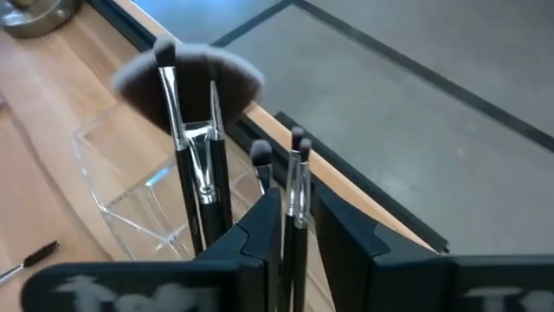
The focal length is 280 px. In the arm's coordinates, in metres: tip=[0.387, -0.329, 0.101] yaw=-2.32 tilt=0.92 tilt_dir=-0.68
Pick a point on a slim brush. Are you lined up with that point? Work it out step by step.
Slim brush: at (297, 187)
Going straight down, the gripper lands at: (302, 209)
Error right in the picture ≈ -0.003 m
Error up in the picture ≈ 0.007 m
Picture right, in the arm's axes = (cos(yaw), sin(yaw)) = (cos(-2.32), sin(-2.32)) = (-0.681, -0.732)
Picture up, in the arm's axes = (-sin(yaw), cos(yaw)) = (0.732, -0.681)
Move = error right * picture right + error up * picture up = -0.003 * (-0.681, -0.732) + 0.007 * (0.732, -0.681) = (0.007, -0.003) m
Goal = tip + move = (0.387, -0.329) + (0.007, -0.003) = (0.394, -0.332) m
Length of the move = sqrt(0.007^2 + (-0.003)^2) = 0.008 m
Lined up (within 0.02 m)? 0.008 < 0.02, so yes
